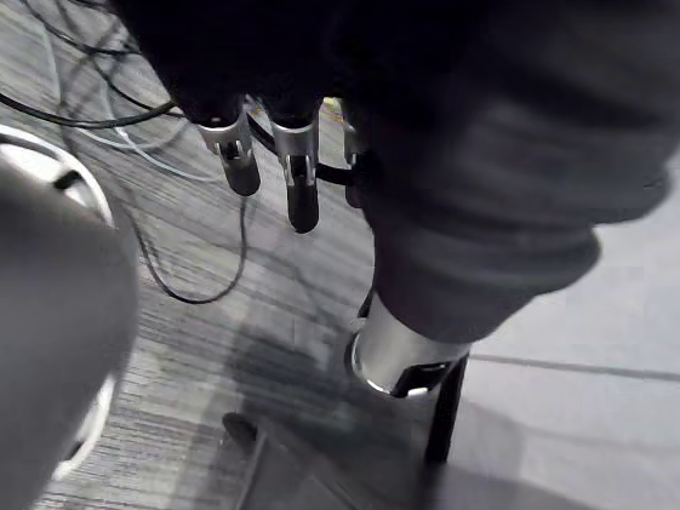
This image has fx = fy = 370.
From the camera, how far is the grey plank floor at <189, 357>? Reply in plain English.
=> The camera is 55.4 cm from the grey plank floor at <189, 357>.
what depth is the surface at <20, 476> at
Reply in plain English.
=> About 13.8 cm from the camera.
Tell me the distance between the surface at <413, 153> and the grey plank floor at <189, 357>. Reply in plain English.
=> Approximately 57.7 cm.
Give me the depth of the surface at <670, 460>. Reply in plain English.
=> Roughly 44.0 cm from the viewpoint.
How far into the scene is the surface at <268, 350>, counting from the camera? Reply in plain English.
=> Close to 61.9 cm.
